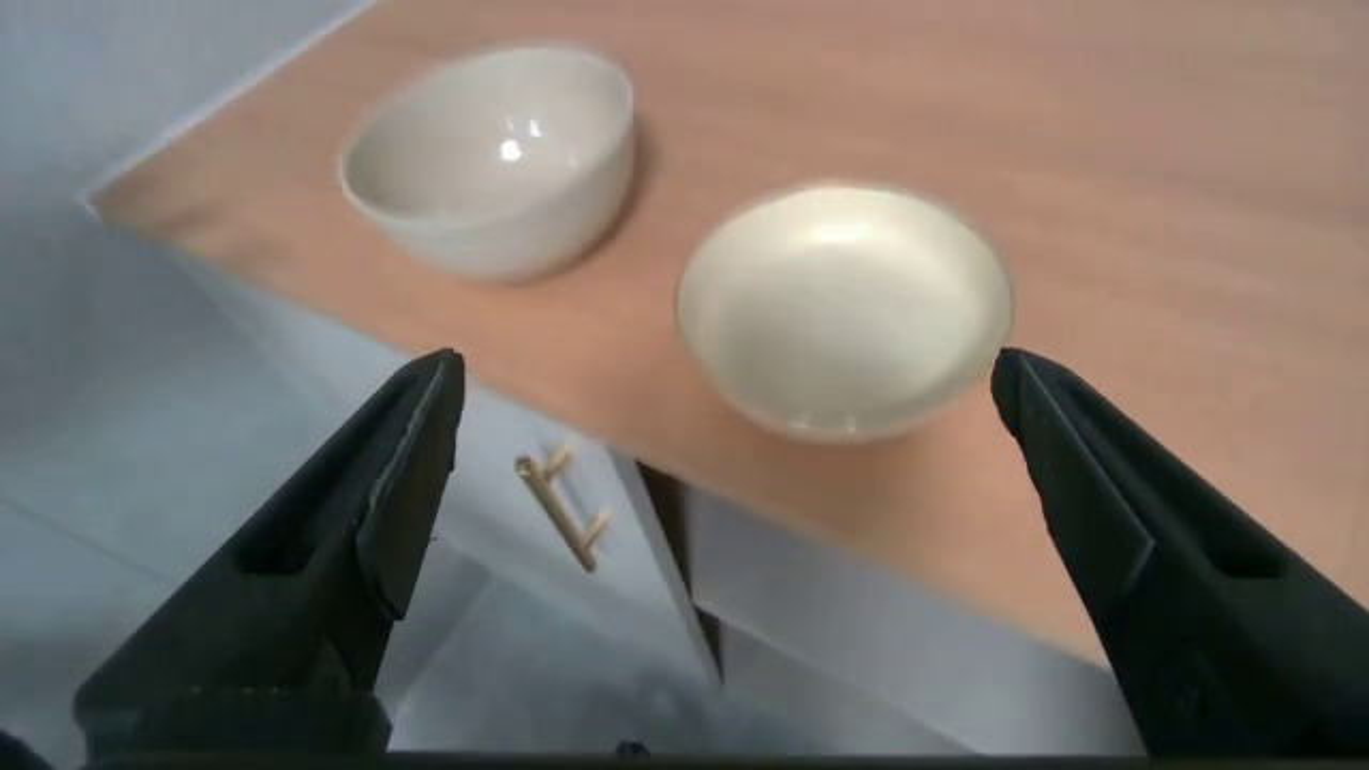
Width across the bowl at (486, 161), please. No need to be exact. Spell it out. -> one hundred forty-five millimetres
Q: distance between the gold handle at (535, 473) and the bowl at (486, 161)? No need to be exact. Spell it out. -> one hundred eighty-eight millimetres
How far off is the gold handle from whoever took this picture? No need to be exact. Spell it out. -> four hundred four millimetres
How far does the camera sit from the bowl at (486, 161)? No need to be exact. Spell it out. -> four hundred eighteen millimetres
